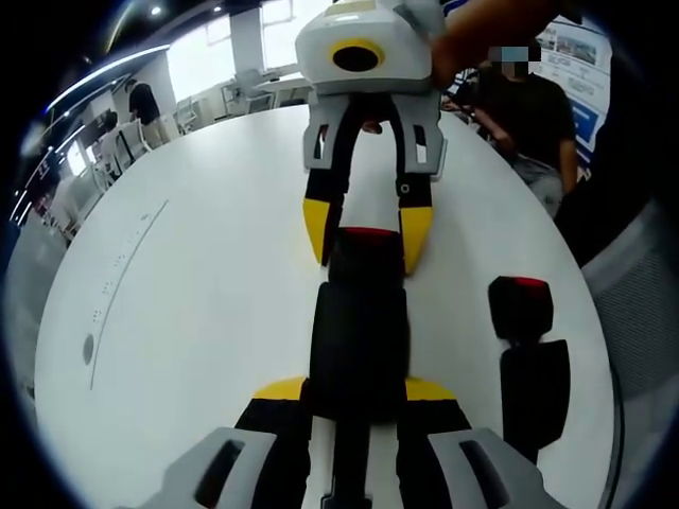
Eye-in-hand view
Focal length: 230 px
Question: So how far away from us is the spot at pixel (408, 279) in this picture?
[1] 232 millimeters
[2] 162 millimeters
[3] 333 millimeters
Answer: 2

Question: Tell me how far into the scene the spot at pixel (438, 106) sits, measured from the camera.
[1] 108 millimeters
[2] 58 millimeters
Answer: 1

Question: Between the spot at pixel (408, 279) and the spot at pixel (498, 199), what's the distance?
[1] 85 millimeters
[2] 124 millimeters
[3] 181 millimeters
Answer: 3

Question: which one is more distant the spot at pixel (369, 88) or the spot at pixel (498, 199)
[1] the spot at pixel (369, 88)
[2] the spot at pixel (498, 199)
Answer: 2

Question: the spot at pixel (314, 102) vs the spot at pixel (382, 428), which is further away
[1] the spot at pixel (382, 428)
[2] the spot at pixel (314, 102)
Answer: 2

Question: Please tell me the depth of the spot at pixel (247, 221) as seen from the camera.
[1] 101 millimeters
[2] 204 millimeters
Answer: 2

